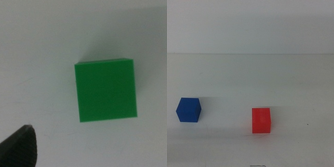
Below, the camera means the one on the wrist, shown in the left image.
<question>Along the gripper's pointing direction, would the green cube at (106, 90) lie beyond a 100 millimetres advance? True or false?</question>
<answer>False.</answer>
